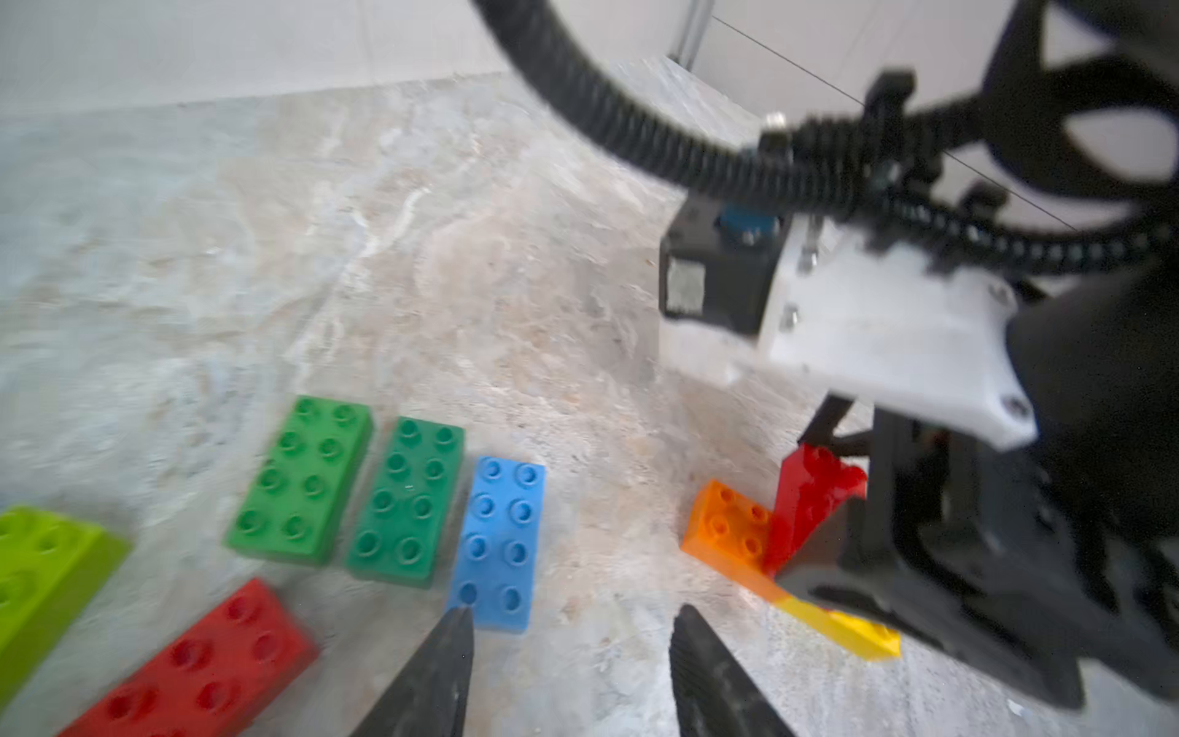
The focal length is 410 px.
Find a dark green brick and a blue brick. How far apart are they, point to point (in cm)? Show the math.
Dark green brick: at (284, 526), depth ~ 15.1 cm
Blue brick: at (501, 523), depth ~ 17.0 cm
Offset in the image plane ~ 7.6 cm
Depth offset = 17.0 - 15.1 = 1.9 cm
Total distance = sqrt(offset in the image plane**2 + depth offset**2) = sqrt(7.6**2 + 1.9**2) = 7.8 cm
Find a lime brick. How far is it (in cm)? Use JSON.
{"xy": [88, 556], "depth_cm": 14.0}
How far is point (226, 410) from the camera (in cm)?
19.4
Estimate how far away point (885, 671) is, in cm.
18.4
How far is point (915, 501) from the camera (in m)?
0.11
